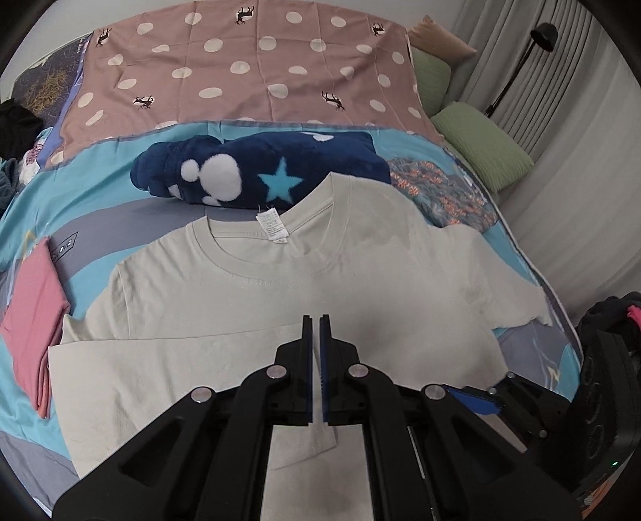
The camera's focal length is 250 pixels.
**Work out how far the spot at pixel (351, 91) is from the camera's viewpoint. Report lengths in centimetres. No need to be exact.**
75

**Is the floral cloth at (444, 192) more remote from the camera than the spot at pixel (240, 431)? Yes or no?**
yes

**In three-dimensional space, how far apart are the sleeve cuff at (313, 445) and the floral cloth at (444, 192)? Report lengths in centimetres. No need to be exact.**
47

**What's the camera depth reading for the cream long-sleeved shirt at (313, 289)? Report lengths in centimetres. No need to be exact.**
25

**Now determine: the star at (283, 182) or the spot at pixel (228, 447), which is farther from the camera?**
star at (283, 182)

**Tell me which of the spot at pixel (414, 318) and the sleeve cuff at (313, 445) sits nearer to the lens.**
sleeve cuff at (313, 445)

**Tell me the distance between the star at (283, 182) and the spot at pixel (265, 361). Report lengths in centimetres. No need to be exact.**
20

